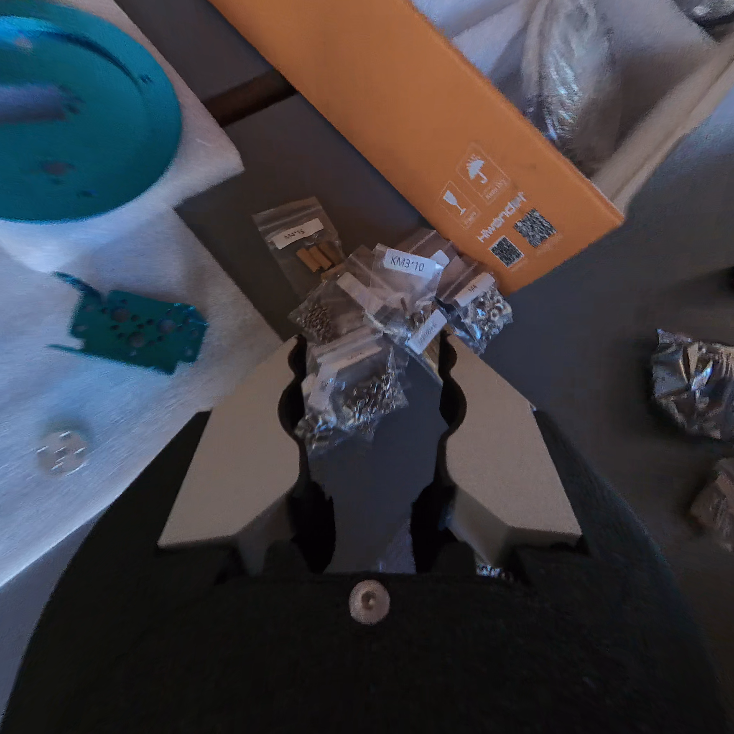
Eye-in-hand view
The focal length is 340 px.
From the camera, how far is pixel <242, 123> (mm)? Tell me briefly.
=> The z-distance from the camera to pixel <242, 123> is 209 millimeters.
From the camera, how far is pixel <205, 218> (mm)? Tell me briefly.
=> The z-distance from the camera to pixel <205, 218> is 196 millimeters.
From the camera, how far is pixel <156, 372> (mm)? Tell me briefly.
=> The z-distance from the camera to pixel <156, 372> is 175 millimeters.
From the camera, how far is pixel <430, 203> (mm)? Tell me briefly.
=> The z-distance from the camera to pixel <430, 203> is 204 millimeters.
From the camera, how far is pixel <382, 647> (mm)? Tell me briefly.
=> The z-distance from the camera to pixel <382, 647> is 45 millimeters.
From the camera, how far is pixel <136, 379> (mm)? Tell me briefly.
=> The z-distance from the camera to pixel <136, 379> is 173 millimeters.
